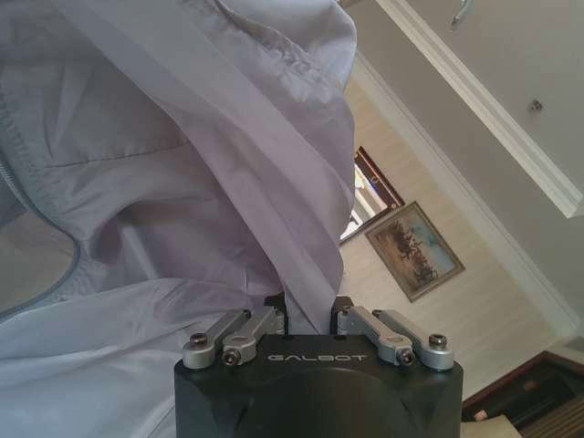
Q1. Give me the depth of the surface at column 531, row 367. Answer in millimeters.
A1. 3095 mm

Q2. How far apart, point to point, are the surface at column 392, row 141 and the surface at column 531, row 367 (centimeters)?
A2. 244.1 cm

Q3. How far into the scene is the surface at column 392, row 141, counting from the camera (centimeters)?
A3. 374.5 cm

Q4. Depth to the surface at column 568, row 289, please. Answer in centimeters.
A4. 304.5 cm

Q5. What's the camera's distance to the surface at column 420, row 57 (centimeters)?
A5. 288.2 cm

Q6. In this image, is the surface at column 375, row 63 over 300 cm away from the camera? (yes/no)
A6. Yes

